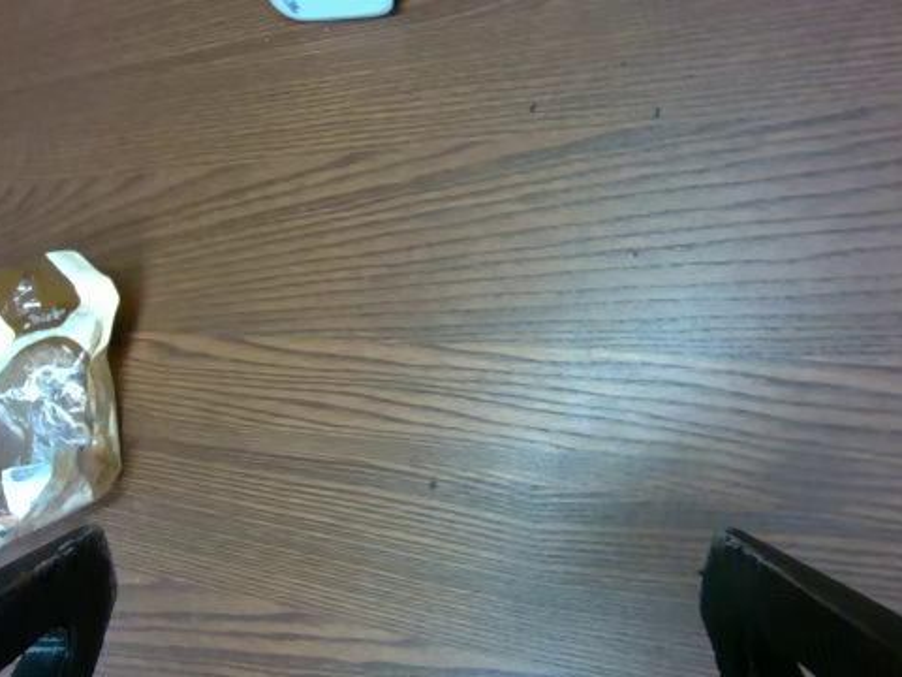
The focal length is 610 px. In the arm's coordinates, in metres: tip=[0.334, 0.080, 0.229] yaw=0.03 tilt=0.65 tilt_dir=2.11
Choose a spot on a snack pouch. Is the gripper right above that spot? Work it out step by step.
Snack pouch: pixel (23, 316)
Going straight down, the gripper lands at: (568, 458)
Gap right in the image ≈ -0.368 m
Gap up in the image ≈ 0.089 m
Image right, in the arm's axes = (cos(yaw), sin(yaw)) = (cos(0.03), sin(0.03)) = (1.000, 0.030)
Image up, in the arm's axes = (-sin(yaw), cos(yaw)) = (-0.030, 1.000)
Move = gap right · image right + gap up · image up = -0.368 · (1.000, 0.030) + 0.089 · (-0.030, 1.000) = (-0.371, 0.078) m
New position = tip + move = (0.334, 0.080) + (-0.371, 0.078) = (-0.037, 0.158) m
Distance to move = √((-0.371)² + 0.078²) = 0.379 m
Lined up (within 0.02 m)? 0.379 ≥ 0.02, so no
